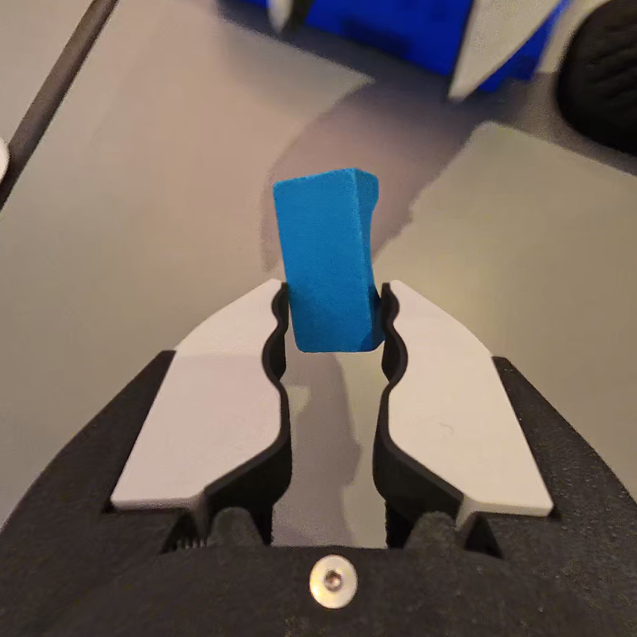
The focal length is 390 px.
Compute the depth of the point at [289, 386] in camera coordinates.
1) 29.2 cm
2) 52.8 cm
1
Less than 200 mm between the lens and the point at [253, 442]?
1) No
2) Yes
2
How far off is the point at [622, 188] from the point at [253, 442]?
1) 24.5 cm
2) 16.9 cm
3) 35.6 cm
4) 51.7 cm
3
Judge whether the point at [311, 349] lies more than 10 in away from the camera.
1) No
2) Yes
1
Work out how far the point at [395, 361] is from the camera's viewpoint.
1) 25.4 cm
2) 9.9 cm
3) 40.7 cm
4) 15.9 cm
2
